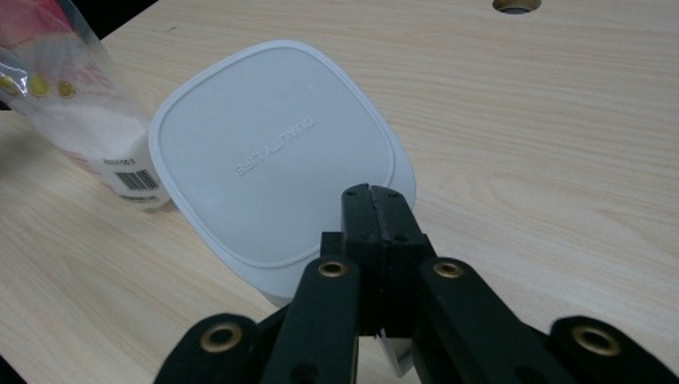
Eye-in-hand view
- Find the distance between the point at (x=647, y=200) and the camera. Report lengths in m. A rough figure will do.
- 0.22 metres
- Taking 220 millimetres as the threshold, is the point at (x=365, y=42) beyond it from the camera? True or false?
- True
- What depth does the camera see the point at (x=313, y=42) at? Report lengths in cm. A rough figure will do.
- 41 centimetres
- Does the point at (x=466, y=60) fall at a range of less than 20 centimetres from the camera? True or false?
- False
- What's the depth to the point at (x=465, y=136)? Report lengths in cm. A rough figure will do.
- 28 centimetres
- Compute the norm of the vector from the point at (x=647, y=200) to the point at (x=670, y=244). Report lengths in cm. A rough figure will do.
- 3 centimetres
